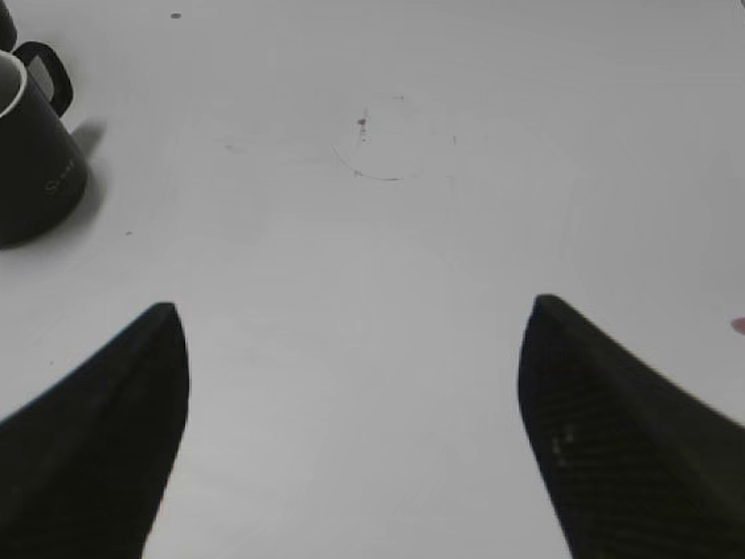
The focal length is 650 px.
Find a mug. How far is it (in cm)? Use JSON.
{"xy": [12, 171], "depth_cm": 36.1}
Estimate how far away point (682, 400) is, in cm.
8.6
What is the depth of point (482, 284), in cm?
38.1
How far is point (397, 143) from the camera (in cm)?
45.4
